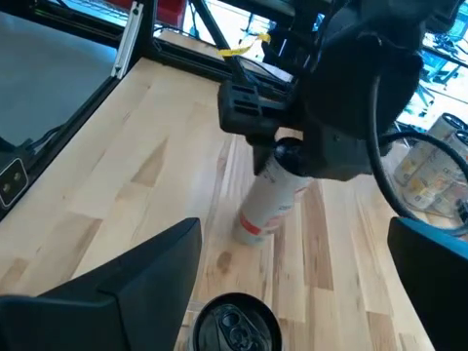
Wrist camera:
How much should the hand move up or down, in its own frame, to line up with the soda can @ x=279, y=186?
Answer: 0.074 metres down
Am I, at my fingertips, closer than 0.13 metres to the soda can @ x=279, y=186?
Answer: no
